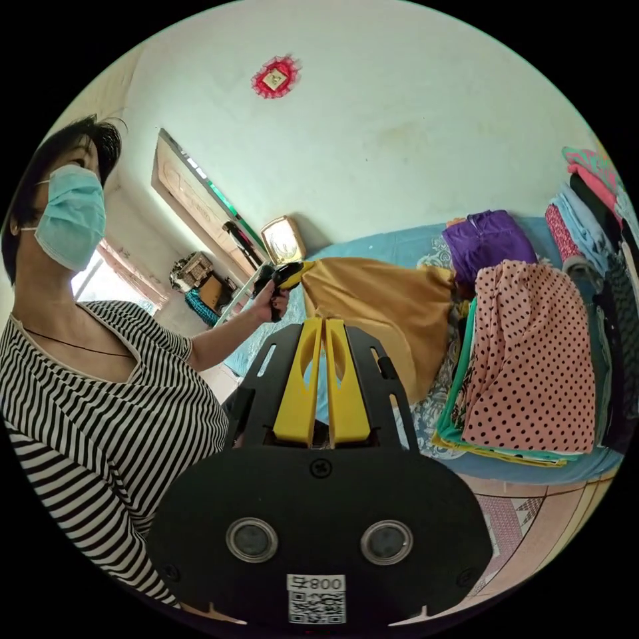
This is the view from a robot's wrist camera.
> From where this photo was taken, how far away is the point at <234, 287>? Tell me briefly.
The depth of the point at <234, 287> is 283.2cm.
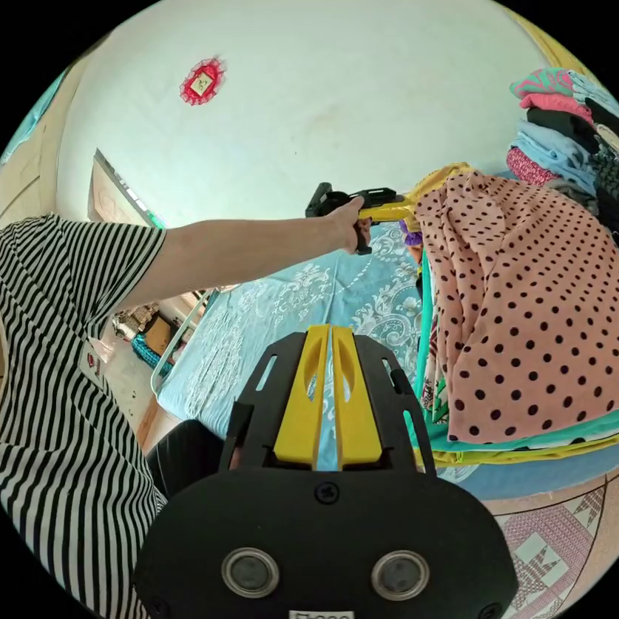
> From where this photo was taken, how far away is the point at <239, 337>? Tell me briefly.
The depth of the point at <239, 337> is 90.1cm.
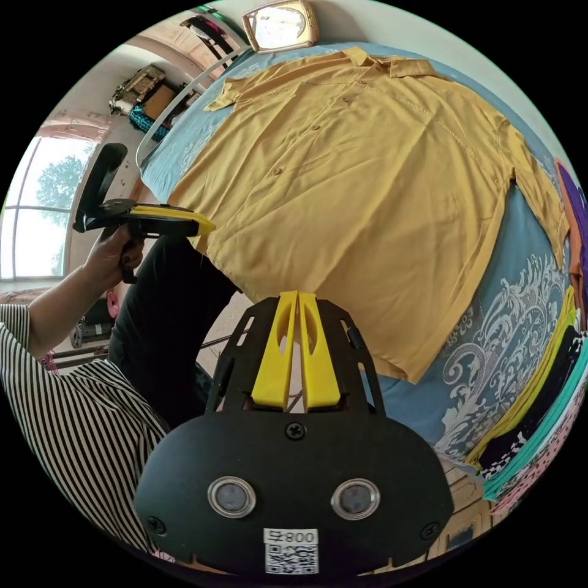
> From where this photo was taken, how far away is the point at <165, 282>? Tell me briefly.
The depth of the point at <165, 282> is 30.7cm.
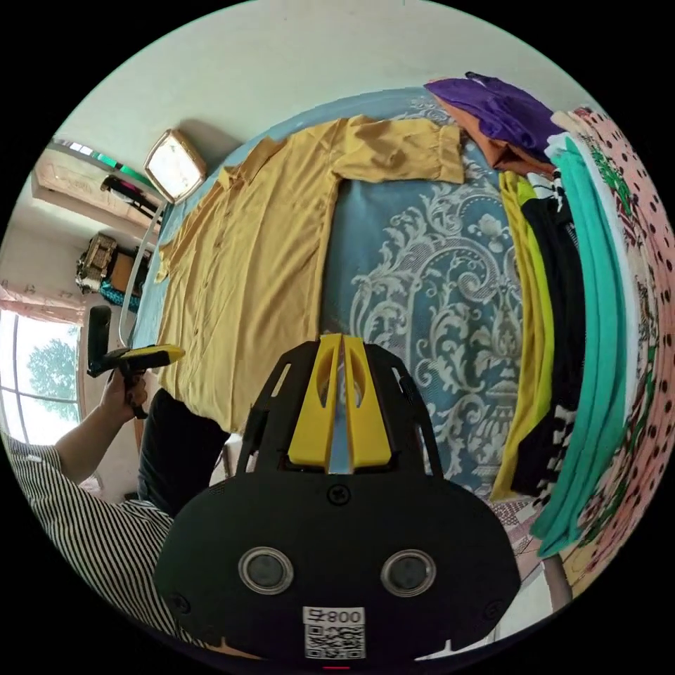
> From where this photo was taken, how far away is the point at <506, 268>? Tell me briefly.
The depth of the point at <506, 268> is 18.0cm.
